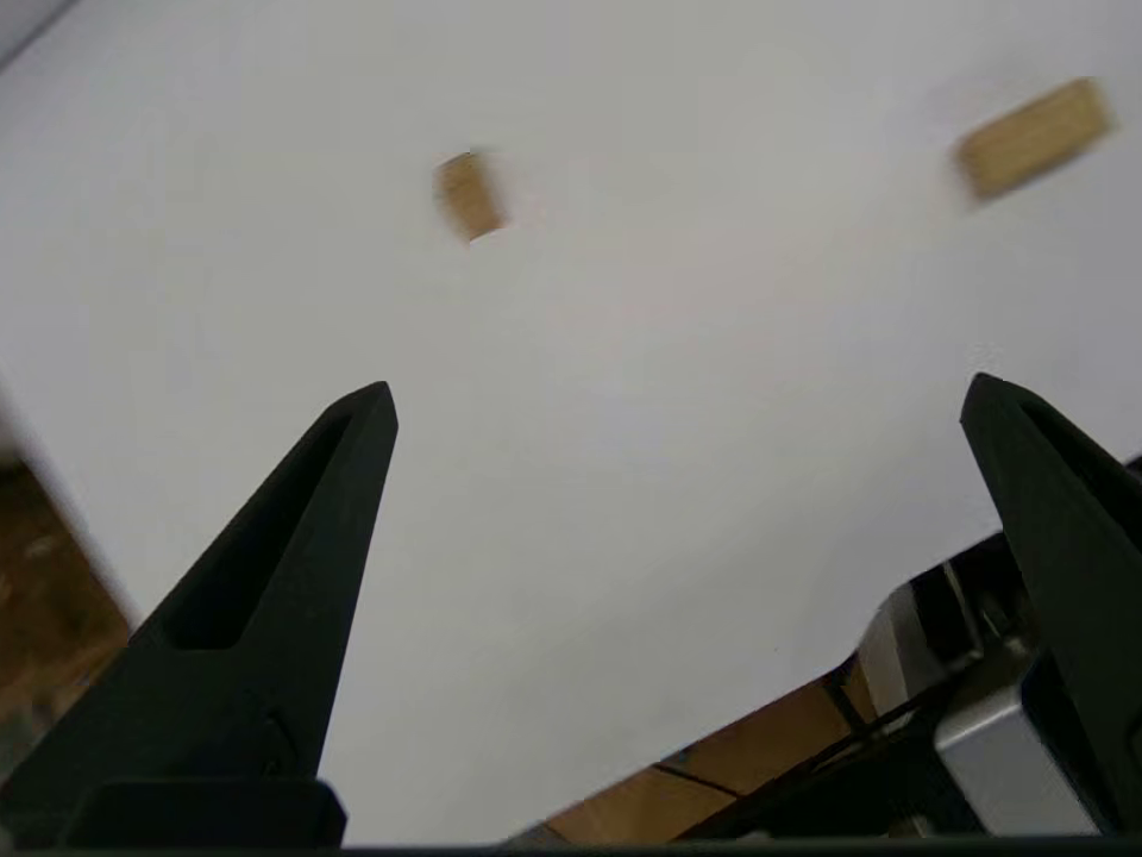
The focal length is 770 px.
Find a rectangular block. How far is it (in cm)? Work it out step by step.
Position in the image: (1042, 135)
Endpoints: (1020, 107), (1050, 168)
Size in pixels = √((1050 − 1020)² + (168 − 107)²) = 68 px
Real size ≈ 3.2 cm
Distance = focal length × real size / size in pixels = 770 × 3.2 / 68 = 36.2 cm
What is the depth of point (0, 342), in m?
0.517
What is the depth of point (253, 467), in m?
0.492
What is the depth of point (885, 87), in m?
0.404
